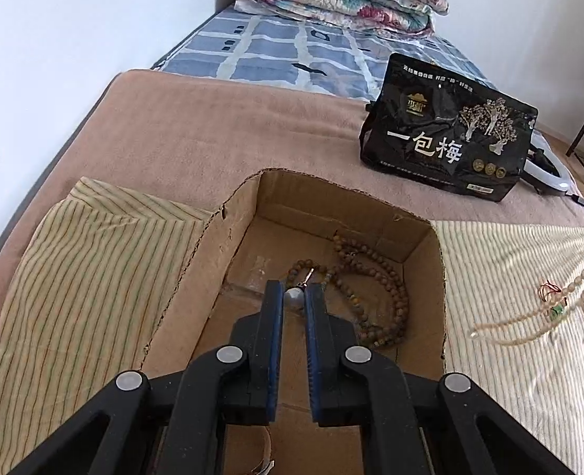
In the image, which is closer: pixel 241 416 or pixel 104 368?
pixel 241 416

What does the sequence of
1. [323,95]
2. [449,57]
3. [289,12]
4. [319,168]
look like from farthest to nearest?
1. [449,57]
2. [289,12]
3. [323,95]
4. [319,168]

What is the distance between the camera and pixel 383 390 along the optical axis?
68mm

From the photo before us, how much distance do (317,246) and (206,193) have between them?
0.128 metres

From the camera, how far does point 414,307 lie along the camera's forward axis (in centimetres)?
25.4

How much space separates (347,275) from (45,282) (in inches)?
10.63

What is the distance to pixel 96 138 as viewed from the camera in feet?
1.138

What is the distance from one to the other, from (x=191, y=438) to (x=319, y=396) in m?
0.032

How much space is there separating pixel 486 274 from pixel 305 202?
0.225 metres

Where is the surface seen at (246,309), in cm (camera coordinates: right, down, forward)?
(-3.6, 5.7, 25.0)

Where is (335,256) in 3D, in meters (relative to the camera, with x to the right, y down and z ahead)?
(0.039, 0.018, 0.292)

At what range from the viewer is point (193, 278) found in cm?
20.6

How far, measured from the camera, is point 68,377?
0.606ft

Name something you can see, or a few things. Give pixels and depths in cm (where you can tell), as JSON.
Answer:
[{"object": "black snack bag", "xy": [447, 136], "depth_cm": 36.8}, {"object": "cardboard box", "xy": [426, 241], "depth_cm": 26.8}, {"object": "red thread", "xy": [550, 291]}, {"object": "small pale bead", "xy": [294, 297]}]

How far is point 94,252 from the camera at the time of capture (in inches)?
9.97

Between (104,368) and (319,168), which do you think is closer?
(104,368)

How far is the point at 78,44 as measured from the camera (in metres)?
0.301

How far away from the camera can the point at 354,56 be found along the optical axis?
0.722 m
